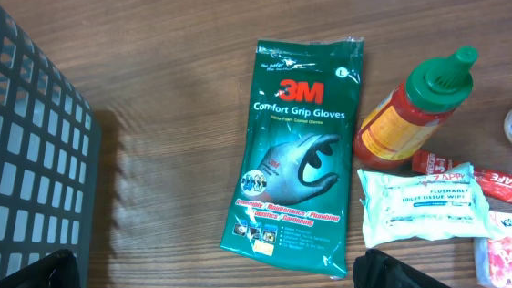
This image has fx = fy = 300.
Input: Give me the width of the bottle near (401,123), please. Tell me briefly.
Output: Maybe 4.7 centimeters.
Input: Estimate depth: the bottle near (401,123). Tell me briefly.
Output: Roughly 25.3 centimeters from the viewpoint.
